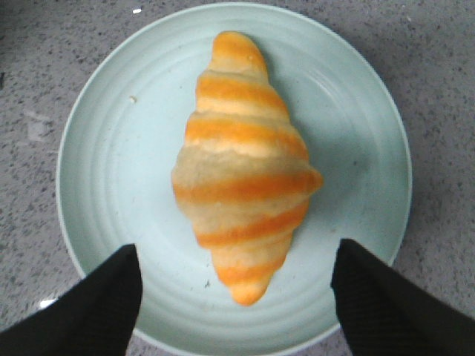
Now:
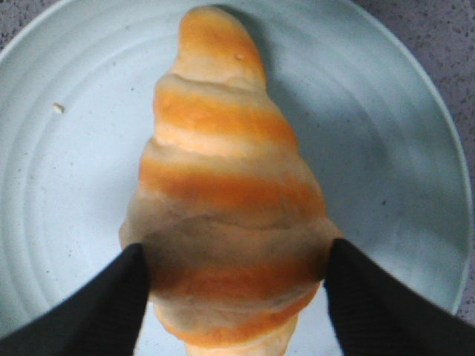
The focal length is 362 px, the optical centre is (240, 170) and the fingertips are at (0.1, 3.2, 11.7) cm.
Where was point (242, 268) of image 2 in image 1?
[250, 179]
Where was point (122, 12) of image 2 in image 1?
[177, 37]
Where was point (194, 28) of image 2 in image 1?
[222, 42]
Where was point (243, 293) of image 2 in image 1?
[250, 196]
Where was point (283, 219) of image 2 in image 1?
[277, 152]
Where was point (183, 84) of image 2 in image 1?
[215, 74]
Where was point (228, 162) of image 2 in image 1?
[242, 116]
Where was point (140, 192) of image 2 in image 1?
[186, 143]
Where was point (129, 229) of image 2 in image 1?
[178, 168]
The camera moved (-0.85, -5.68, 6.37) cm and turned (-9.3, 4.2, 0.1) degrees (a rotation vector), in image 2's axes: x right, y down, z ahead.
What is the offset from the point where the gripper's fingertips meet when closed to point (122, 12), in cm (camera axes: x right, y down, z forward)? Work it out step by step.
Match in image 1: (177, 37)
Lens distortion: small
With the camera's turn undone = (177, 37) rotated by (9.3, -4.2, -0.1) degrees = (143, -37)
Parallax in y = -37 − 12 = -49 px
Pixels from centre = -37 − 170 = -207 px
Depth = (focal length × move down − pixels from centre × move ahead) ÷ parallax = (362 × (-5.68) − (-207) × 6.37) ÷ (-49) = (-2056.16 − (-1318.59)) ÷ (-49) = -737.57 ÷ (-49) = 15.1 cm
Right of the camera ≈ -4.8 cm
Down from the camera ≈ -6.5 cm
Offset = (right, down, depth) − fingertips = (-4.8, -6.5, 15.1) − (0.1, 3.2, 11.7) = (-4.9, -9.7, 3.4) cm
Would the fingertips close on that exact spot? no
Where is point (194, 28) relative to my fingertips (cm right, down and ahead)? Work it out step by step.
Match in image 1: (222, 42)
Lens distortion: small
With the camera's turn undone = (222, 42) rotated by (9.3, -4.2, -0.1) degrees = (193, -30)
Parallax in y = -30 − 28 = -58 px
Pixels from centre = -30 − 170 = -200 px
Depth = (focal length × move down − pixels from centre × move ahead) ÷ parallax = (362 × (-5.68) − (-200) × 6.37) ÷ (-58) = (-2056.16 − (-1274)) ÷ (-58) = -782.16 ÷ (-58) = 13.5 cm
Right of the camera = (x − centre x) × depth ÷ focal length = (194 − 240) × 13.5 ÷ 362 = -1.7 cm
Down from the camera = (y − centre y) × depth ÷ focal length = (28 − 170) × 13.5 ÷ 362 = -5.3 cm
Offset = (right, down, depth) − fingertips = (-1.7, -5.3, 13.5) − (0.1, 3.2, 11.7) = (-1.8, -8.5, 1.8) cm
Would the fingertips close on that exact spot? no
